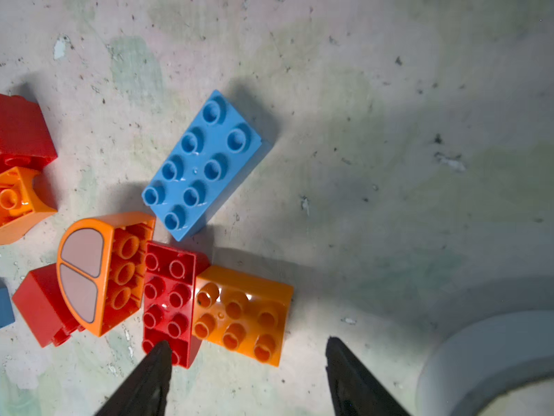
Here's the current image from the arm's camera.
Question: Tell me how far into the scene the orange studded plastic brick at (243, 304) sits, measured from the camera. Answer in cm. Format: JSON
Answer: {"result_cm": 11.3}

